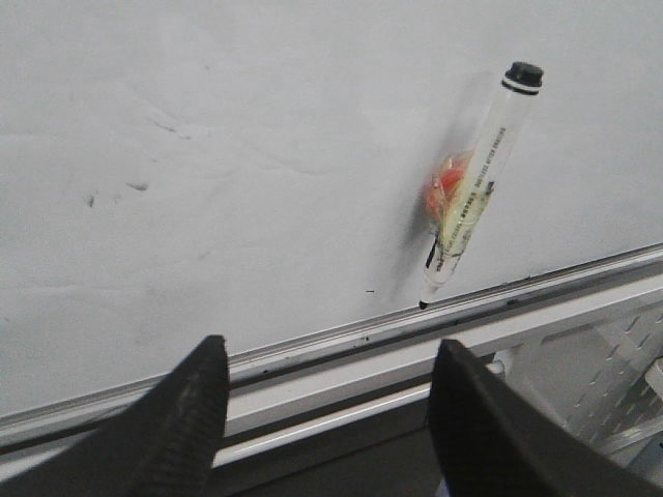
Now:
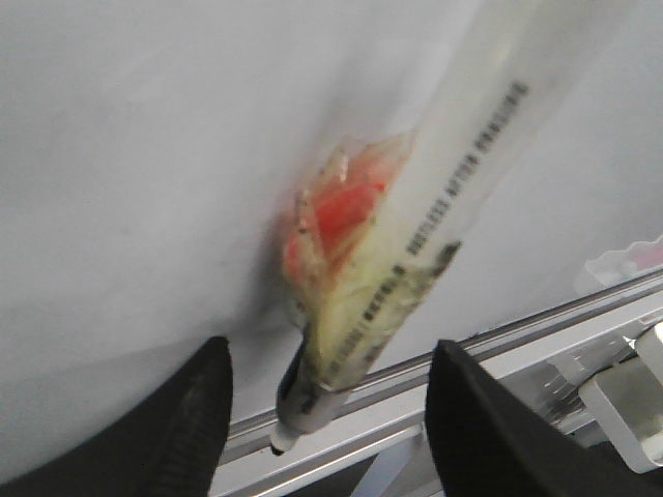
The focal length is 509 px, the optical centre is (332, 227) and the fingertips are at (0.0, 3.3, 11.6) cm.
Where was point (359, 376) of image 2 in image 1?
[461, 246]
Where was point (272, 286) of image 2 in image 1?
[421, 219]
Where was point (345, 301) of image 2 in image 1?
[453, 211]
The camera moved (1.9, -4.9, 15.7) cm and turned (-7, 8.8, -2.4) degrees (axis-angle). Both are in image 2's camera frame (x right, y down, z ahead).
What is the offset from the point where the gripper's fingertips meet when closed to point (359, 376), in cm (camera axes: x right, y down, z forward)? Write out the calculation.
Same point in image 1: (461, 246)
Lens distortion: small
Without the rotation = (461, 246) rotated by (7, -8.8, 2.4) degrees = (381, 188)
Shift in y = 188 - 376 = -188 px
Pixels from centre = 188 - 227 = -39 px
Depth = (focal length * move down - pixels from centre * move ahead) / shift = (509 * (-4.9) - (-39) * 15.7) / (-188) = (-2494.1 - (-612.3)) / (-188) = -1881.8 / (-188) = 10.0 cm
Right of the camera = (x - centre x) * depth / focal length = (359 - 332) * 10.0 / 509 = 0.5 cm
Down from the camera = (y - centre y) * depth / focal length = (376 - 227) * 10.0 / 509 = 2.9 cm
Offset = (right, down, depth) - fingertips = (0.5, 2.9, 10.0) - (0.0, 3.3, 11.6) = (0.5, -0.4, -1.6) cm
If I closed now, would that point be between the fingertips? yes
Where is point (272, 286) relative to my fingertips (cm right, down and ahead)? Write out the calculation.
Same point in image 1: (421, 219)
Lens distortion: small
Without the rotation = (421, 219) rotated by (7, -8.8, 2.4) degrees = (344, 159)
Shift in y = 159 - 286 = -127 px
Pixels from centre = 159 - 227 = -68 px
Depth = (focal length * move down - pixels from centre * move ahead) / shift = (509 * (-4.9) - (-68) * 15.7) / (-127) = (-2494.1 - (-1067.6)) / (-127) = -1426.5 / (-127) = 11.2 cm
Right of the camera = (x - centre x) * depth / focal length = (272 - 332) * 11.2 / 509 = -1.3 cm
Down from the camera = (y - centre y) * depth / focal length = (286 - 227) * 11.2 / 509 = 1.3 cm
Offset = (right, down, depth) - fingertips = (-1.3, 1.3, 11.2) - (0.0, 3.3, 11.6) = (-1.3, -2.0, -0.4) cm
If I closed now, would that point be between the fingertips? no
